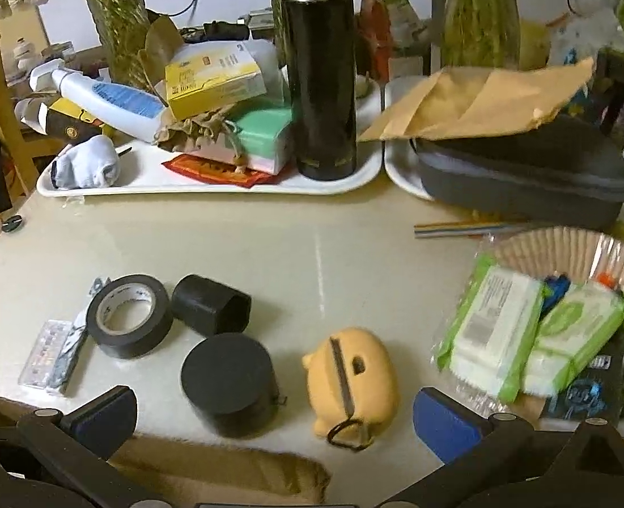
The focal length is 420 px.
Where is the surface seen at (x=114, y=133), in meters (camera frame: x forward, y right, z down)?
(0.524, -0.267, -0.170)

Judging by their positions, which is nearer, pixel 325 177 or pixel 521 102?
pixel 521 102

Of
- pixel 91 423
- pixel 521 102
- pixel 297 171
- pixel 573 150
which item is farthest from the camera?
pixel 297 171

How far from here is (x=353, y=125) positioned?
40.0 centimetres

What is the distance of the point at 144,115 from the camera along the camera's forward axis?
1.579 feet

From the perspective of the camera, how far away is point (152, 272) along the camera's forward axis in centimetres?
35.9

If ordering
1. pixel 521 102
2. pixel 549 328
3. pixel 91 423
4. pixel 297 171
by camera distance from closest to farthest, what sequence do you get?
pixel 91 423 → pixel 549 328 → pixel 521 102 → pixel 297 171

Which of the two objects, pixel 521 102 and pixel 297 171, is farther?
pixel 297 171

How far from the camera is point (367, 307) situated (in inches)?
12.61

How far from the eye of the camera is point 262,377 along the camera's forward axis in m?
0.24

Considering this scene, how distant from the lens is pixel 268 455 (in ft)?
0.56

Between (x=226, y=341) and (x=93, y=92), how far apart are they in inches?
16.17

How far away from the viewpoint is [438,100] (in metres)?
0.34

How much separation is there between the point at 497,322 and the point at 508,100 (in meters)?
0.17

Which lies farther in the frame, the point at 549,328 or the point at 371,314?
the point at 371,314

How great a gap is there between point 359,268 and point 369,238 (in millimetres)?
37

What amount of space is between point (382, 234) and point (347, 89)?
13.7 cm

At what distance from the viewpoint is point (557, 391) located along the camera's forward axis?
216 millimetres

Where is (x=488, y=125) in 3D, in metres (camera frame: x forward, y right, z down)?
(0.273, 0.125, -0.092)

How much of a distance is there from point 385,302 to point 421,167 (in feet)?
0.40

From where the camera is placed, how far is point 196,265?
1.188 feet

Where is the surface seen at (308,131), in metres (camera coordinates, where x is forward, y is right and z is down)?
(0.403, -0.003, -0.119)

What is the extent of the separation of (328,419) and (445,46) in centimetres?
46.6
